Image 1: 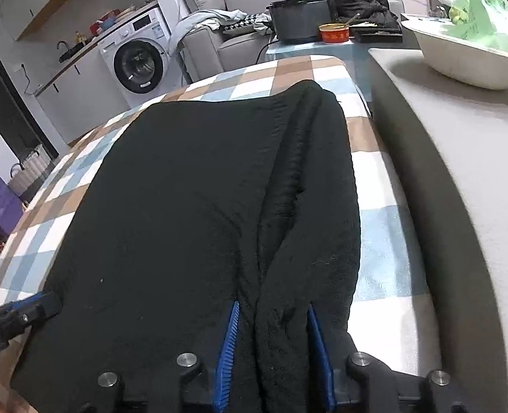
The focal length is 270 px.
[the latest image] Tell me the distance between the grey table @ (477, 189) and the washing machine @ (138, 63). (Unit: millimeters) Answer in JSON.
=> {"result_mm": 2468}
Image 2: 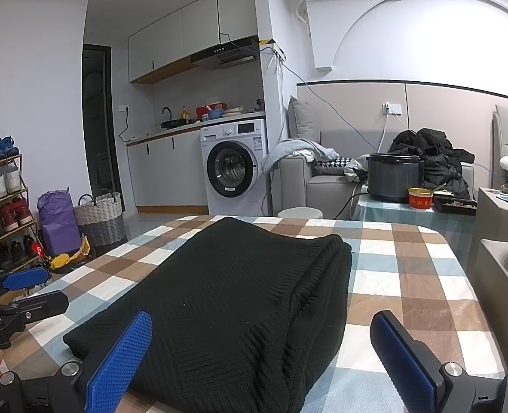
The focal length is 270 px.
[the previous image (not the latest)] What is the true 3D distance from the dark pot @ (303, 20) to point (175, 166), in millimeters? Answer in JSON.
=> {"result_mm": 1055}
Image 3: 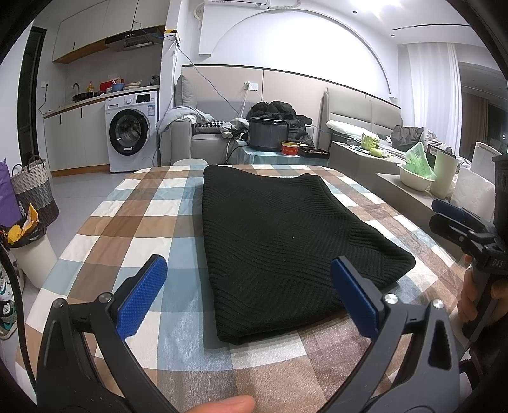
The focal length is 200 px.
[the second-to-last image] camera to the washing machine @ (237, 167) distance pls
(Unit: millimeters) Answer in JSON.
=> {"result_mm": 2410}
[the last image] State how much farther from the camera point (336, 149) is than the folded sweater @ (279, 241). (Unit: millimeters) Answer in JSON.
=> {"result_mm": 879}
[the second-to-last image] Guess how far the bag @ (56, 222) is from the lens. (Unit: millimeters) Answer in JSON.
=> {"result_mm": 1363}
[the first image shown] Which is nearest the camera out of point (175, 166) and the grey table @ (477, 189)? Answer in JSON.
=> {"result": "grey table @ (477, 189)"}
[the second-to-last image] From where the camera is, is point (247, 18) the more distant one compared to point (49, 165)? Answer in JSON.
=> {"result": true}
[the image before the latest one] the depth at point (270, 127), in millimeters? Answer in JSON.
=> {"result_mm": 2270}
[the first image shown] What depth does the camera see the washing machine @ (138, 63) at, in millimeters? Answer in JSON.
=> {"result_mm": 1901}
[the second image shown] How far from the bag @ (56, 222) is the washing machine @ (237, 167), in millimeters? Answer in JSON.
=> {"result_mm": 1613}
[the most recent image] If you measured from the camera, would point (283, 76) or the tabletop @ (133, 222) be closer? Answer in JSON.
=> {"result": "tabletop @ (133, 222)"}
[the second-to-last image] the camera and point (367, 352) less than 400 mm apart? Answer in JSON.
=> {"result": true}
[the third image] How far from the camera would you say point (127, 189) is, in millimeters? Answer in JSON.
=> {"result_mm": 445}
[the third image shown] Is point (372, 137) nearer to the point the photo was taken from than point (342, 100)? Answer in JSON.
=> {"result": true}
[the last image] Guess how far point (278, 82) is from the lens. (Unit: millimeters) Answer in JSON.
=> {"result_mm": 2619}
